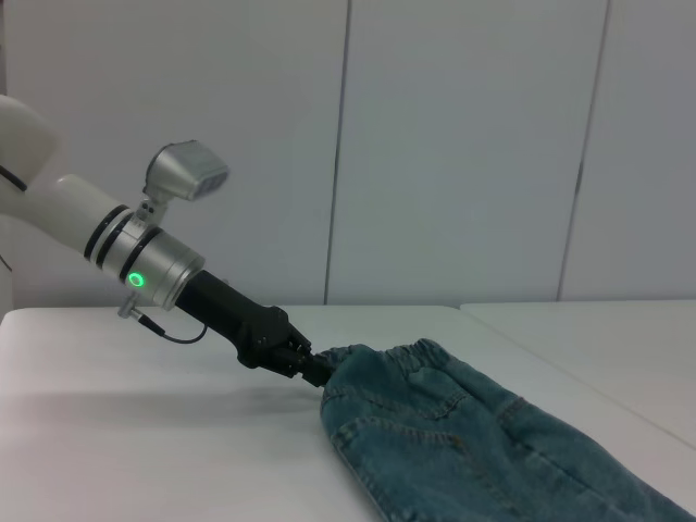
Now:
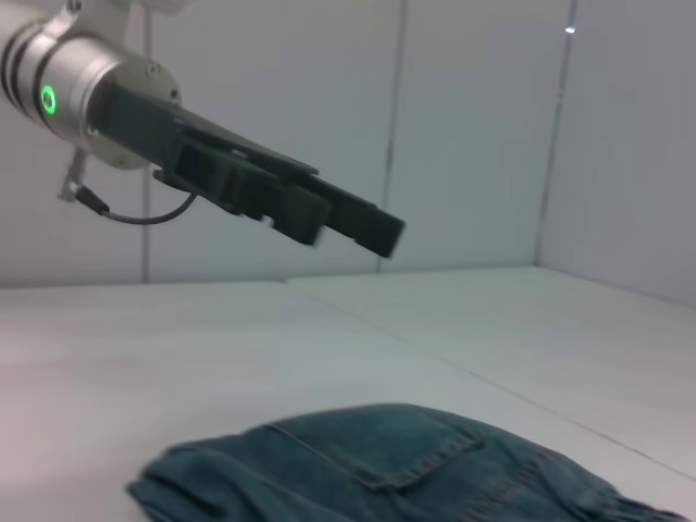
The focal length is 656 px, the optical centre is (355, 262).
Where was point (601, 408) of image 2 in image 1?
out of view
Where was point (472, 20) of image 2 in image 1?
[678, 28]
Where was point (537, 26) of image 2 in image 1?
out of view
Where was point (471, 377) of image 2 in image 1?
[670, 435]
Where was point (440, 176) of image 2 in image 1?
[635, 198]
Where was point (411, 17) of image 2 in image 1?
[608, 30]
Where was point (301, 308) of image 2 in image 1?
[477, 337]
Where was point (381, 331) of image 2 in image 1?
[564, 369]
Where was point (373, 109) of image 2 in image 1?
[561, 129]
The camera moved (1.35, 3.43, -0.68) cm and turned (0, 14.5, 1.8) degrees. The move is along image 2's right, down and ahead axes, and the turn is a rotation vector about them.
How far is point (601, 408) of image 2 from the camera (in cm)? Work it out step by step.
Match in image 1: out of view, so can't triangulate
Depth by eye: about 61.0 cm
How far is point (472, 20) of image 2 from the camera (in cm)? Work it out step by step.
Match in image 1: (678, 28)
Lens distortion: small
Corrected for the turn = (678, 28) rotated by (0, -14.5, -1.8) degrees = (484, 41)
Parallax in y = 41 - 20 = 21 px
Pixels from centre = 41 - 262 = -221 px
Depth = (focal length * move down - pixels from centre * move ahead) / parallax = (656 * 3.43 - (-221) * (-0.68)) / 21 = (2250.08 - 150.28) / 21 = 2099.8 / 21 = 100.0 cm
